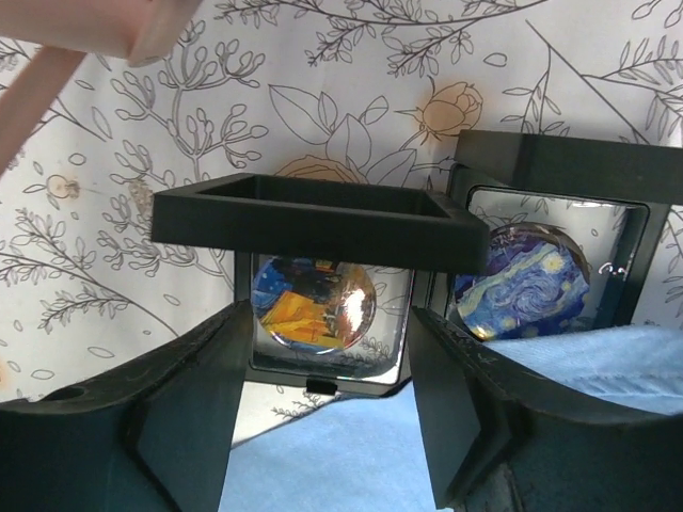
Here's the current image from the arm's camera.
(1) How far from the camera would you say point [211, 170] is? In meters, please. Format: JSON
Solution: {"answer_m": 0.161}
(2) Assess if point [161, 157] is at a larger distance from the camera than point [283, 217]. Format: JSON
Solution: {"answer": true}
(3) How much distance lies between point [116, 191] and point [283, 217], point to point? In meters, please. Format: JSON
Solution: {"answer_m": 0.105}
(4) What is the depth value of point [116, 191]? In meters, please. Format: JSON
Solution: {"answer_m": 0.166}
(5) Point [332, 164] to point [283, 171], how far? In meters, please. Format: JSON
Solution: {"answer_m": 0.017}
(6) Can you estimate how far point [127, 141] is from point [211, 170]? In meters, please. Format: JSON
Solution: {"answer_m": 0.031}
